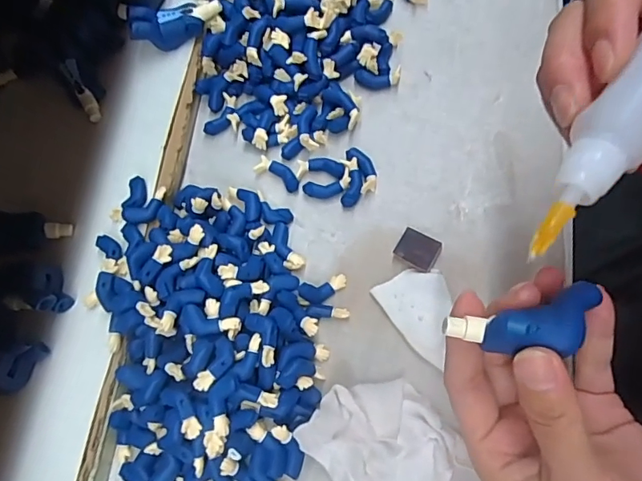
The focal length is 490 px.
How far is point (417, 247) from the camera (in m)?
0.266
